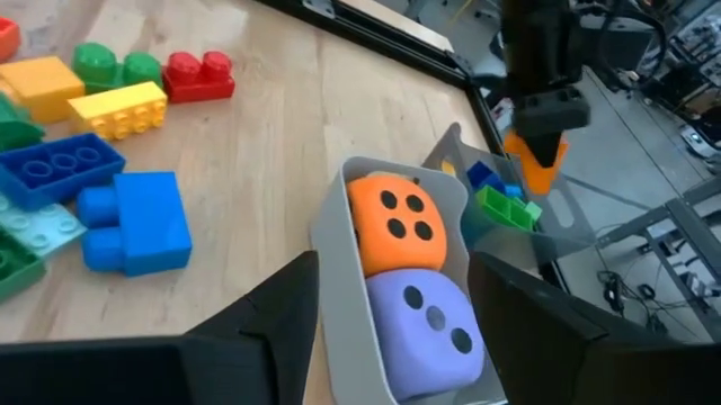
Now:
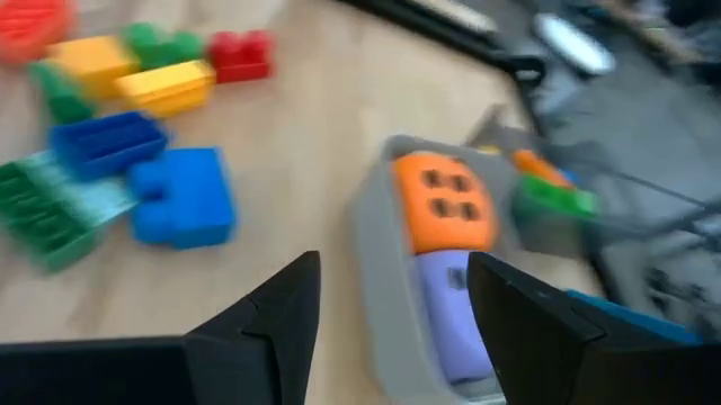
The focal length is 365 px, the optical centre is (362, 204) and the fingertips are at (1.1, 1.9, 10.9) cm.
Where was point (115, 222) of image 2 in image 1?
[61, 250]
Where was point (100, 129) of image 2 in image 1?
[47, 155]
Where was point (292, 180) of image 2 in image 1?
[249, 202]
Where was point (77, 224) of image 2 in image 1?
[21, 254]
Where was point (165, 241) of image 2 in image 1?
[117, 269]
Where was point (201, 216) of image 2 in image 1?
[156, 242]
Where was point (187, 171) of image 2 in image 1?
[141, 196]
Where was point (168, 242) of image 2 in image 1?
[120, 270]
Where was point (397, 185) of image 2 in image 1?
[354, 205]
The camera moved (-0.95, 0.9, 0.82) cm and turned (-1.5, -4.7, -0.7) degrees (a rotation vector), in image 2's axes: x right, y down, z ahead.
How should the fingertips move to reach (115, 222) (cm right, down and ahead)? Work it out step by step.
In image 1: (61, 250)
Lens distortion: small
Without the rotation = (61, 250) rotated by (1.5, 4.7, 0.7) degrees = (108, 235)
Disparity in y = 235 − 222 = 13 px
Pixels from centre = 235 − 204 = 31 px
Depth = (focal length × move down − pixels from centre × move ahead) / disparity = (365 × 0.9 − 31 × 0.82) / 13 = (328.5 − 25.42) / 13 = 303.08 / 13 = 23.3 cm
Right of the camera ≈ -16.0 cm
Down from the camera ≈ 1.1 cm
From the fingertips = (right, down, depth) − fingertips = (-16.0, 1.1, 23.3) − (1.1, 1.9, 10.9) = (-17.1, -0.8, 12.4) cm
Would the fingertips close on that exact spot? no
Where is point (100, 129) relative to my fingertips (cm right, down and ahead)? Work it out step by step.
In image 1: (47, 155)
Lens distortion: small
Without the rotation = (47, 155) rotated by (1.5, 4.7, 0.7) degrees = (95, 145)
Disparity in y = 145 − 129 = 16 px
Pixels from centre = 145 − 204 = -59 px
Depth = (focal length × move down − pixels from centre × move ahead) / disparity = (365 × 0.9 − (-59) × 0.82) / 16 = (328.5 − (-48.38)) / 16 = 376.88 / 16 = 23.6 cm
Right of the camera ≈ -17.2 cm
Down from the camera ≈ -4.9 cm
From the fingertips = (right, down, depth) − fingertips = (-17.2, -4.9, 23.6) − (1.1, 1.9, 10.9) = (-18.3, -6.8, 12.7) cm
Would the fingertips close on that exact spot? no
